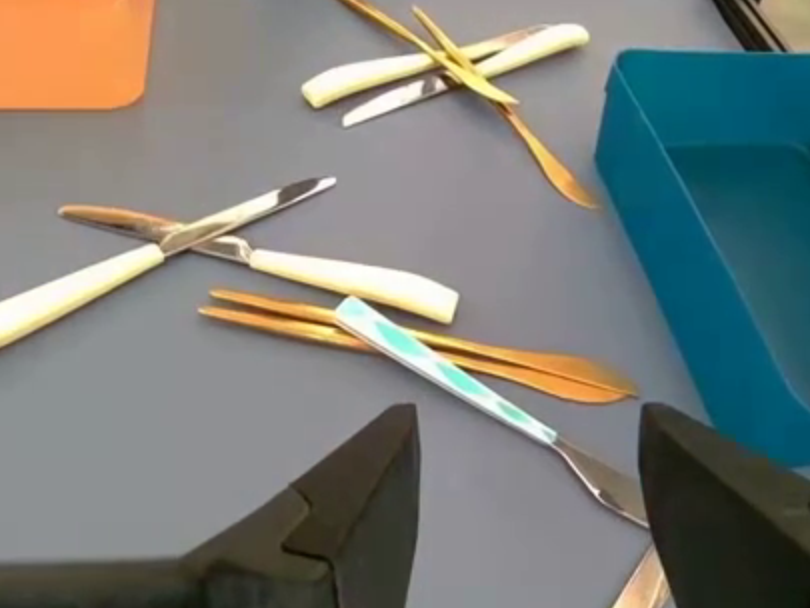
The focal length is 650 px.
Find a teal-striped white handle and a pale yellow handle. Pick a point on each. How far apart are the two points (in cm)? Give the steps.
Teal-striped white handle: pixel (359, 317), depth ≈ 30.7 cm
Pale yellow handle: pixel (399, 289), depth ≈ 32.7 cm
Difference in the image plane ≈ 2.3 cm
Depth difference = 32.7 - 30.7 = 2.0 cm
Distance = sqrt(difference in the image plane^2 + depth difference^2) = sqrt(2.3^2 + 2.0^2) = 3.0 cm
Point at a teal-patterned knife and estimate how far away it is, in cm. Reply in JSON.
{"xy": [617, 491], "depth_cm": 29.2}
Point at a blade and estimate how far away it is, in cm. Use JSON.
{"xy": [645, 597], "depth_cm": 26.7}
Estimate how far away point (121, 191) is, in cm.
35.4
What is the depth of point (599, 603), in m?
0.263
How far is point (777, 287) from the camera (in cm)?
38.1
